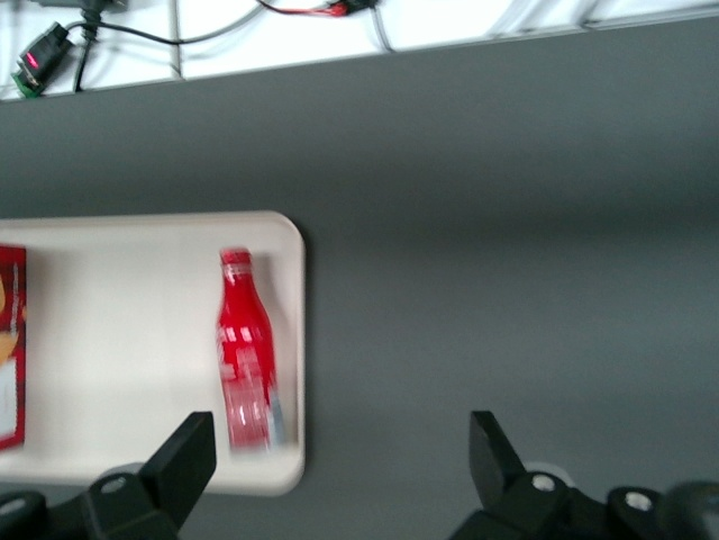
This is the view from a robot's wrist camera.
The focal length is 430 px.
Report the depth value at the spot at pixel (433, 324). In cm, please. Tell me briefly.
About 41.7 cm.

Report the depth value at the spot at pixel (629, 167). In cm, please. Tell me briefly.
About 41.0 cm.

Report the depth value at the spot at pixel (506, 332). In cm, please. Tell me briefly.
About 41.0 cm.

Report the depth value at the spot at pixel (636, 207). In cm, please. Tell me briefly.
About 40.6 cm.

